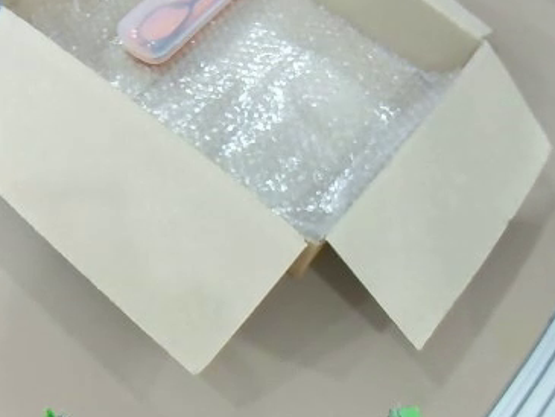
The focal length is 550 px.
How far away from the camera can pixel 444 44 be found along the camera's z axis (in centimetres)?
49.7

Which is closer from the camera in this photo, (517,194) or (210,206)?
(210,206)

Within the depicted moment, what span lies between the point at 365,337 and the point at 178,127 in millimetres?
251

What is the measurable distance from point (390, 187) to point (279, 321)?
15.0 centimetres

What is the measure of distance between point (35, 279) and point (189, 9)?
0.30 meters

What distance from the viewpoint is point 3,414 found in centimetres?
40.6

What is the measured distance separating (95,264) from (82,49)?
246 millimetres

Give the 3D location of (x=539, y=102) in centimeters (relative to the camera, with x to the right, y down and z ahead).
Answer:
(29.3, -12.3, 56.5)

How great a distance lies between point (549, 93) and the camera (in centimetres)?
57.2

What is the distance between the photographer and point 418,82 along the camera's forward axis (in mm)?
536

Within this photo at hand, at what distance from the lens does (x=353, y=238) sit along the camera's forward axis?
377 mm

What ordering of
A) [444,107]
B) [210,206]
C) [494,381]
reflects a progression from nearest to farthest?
[210,206]
[444,107]
[494,381]

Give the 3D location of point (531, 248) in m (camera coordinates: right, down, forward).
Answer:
(0.251, 0.033, 0.503)

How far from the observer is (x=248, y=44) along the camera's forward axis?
0.54 m

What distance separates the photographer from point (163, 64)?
52.3 cm

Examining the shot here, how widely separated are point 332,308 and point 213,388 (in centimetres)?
12.2

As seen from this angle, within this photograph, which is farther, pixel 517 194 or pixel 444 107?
pixel 517 194

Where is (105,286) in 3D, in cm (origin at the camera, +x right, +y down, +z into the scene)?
(-12.9, 5.8, 39.7)

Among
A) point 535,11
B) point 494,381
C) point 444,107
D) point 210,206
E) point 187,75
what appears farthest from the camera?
point 535,11

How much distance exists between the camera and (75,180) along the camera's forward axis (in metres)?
0.41

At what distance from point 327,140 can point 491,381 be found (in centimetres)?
26.5

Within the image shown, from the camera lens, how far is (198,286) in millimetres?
385

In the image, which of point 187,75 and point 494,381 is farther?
point 187,75
